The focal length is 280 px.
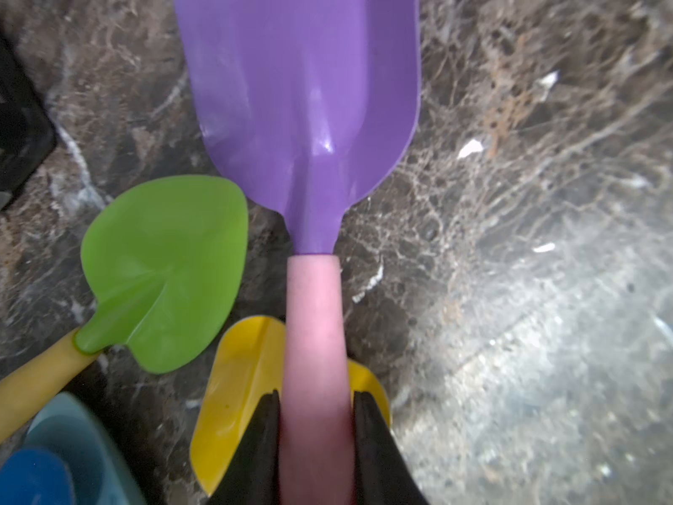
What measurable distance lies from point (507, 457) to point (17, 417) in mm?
215

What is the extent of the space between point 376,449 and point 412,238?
66 mm

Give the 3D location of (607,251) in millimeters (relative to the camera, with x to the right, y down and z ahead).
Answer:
(88, -1, 100)

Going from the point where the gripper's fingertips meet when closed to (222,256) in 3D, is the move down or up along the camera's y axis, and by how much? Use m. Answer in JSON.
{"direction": "up", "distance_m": 0.047}

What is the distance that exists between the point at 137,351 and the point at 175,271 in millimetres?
43

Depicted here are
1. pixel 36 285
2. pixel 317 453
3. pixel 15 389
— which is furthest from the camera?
pixel 36 285

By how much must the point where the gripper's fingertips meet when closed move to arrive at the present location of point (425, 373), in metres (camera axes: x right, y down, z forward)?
(0.040, -0.005, 0.016)

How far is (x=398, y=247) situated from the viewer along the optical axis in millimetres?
111

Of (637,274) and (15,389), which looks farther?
(15,389)

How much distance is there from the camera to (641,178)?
0.097 meters

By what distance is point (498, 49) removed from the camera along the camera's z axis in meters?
0.100

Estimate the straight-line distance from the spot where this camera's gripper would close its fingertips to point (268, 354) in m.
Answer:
0.028

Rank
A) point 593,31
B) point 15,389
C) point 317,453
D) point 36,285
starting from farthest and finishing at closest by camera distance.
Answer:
point 36,285, point 15,389, point 593,31, point 317,453

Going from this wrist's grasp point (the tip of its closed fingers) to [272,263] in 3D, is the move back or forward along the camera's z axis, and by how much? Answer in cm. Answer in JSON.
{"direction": "forward", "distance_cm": 2.3}

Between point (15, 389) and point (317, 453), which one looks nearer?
point (317, 453)

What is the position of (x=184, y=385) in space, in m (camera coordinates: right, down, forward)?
(-0.073, 0.059, 0.132)

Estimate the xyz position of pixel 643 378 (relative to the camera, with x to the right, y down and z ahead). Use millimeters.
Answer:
(99, 38, 101)

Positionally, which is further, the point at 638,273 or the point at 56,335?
the point at 56,335

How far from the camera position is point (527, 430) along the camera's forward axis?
10.8 centimetres

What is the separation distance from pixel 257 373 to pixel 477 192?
0.106m

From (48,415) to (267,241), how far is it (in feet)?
0.469

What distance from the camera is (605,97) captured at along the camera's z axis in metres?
0.096

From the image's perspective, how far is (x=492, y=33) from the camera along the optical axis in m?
0.100

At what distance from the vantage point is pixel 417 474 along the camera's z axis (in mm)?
116

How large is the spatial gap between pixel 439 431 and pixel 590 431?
0.159 ft

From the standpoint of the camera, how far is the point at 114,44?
0.125 m

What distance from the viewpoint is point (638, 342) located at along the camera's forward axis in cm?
10.0
